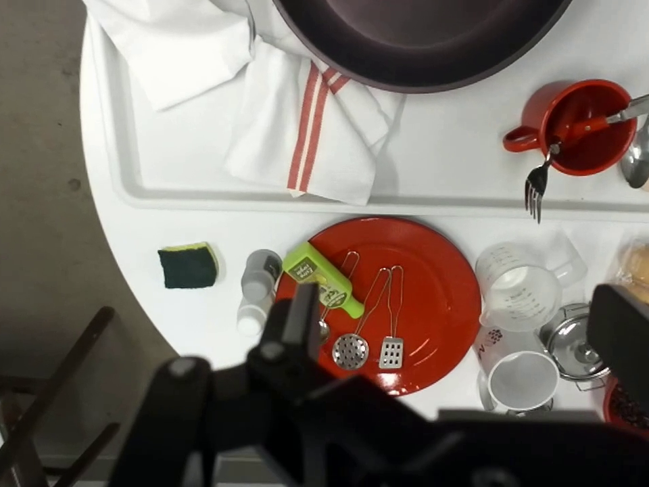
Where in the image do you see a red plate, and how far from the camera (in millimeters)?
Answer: (433, 291), 593 millimetres
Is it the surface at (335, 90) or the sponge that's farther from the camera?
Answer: sponge
